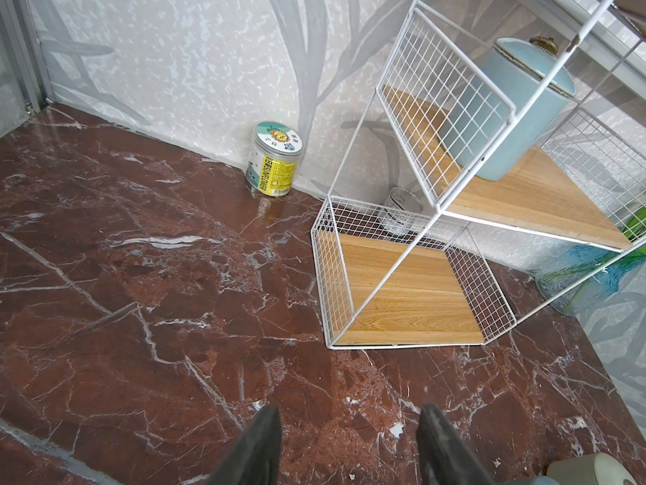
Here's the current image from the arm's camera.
State whether the beige round-lidded canister at (594, 477) appears left or right of the gripper.
right
How far from the tips of my gripper is the small blue canister at (517, 63)? Measure in centimeters. Digits only.
26.1
What advance is still needed to bring the fingertips level with the beige round-lidded canister at (594, 477)? Measure in centimeters. Digits only.
13.8
Seen from my wrist camera, is the beige round-lidded canister at (594, 477) above or below my line, and how far? Measure in centimeters. Digits only. Positive means up.
-30.0
